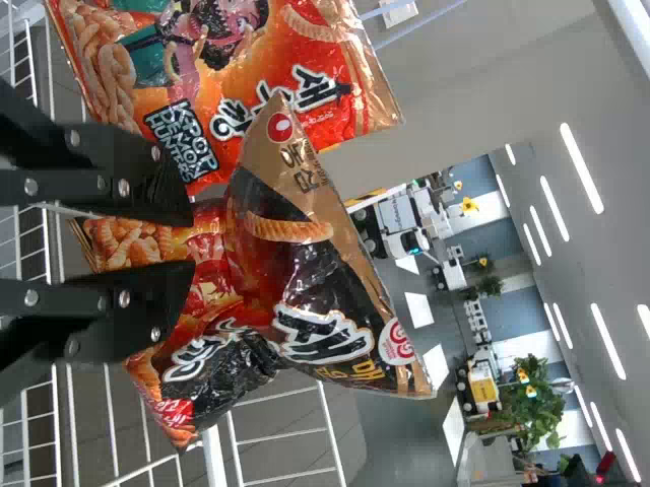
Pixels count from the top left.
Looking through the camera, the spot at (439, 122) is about 5.0 feet away.
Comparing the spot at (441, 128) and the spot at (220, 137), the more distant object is the spot at (441, 128).
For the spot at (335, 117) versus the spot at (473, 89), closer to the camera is the spot at (335, 117).
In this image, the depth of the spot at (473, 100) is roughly 4.6 feet.
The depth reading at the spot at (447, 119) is 4.9 feet.
